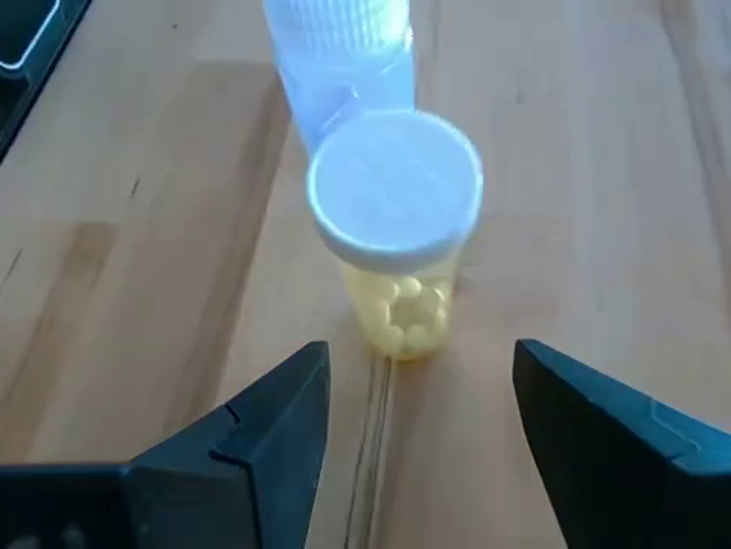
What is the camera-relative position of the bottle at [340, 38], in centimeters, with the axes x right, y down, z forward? [-0.9, -5.0, 10.4]
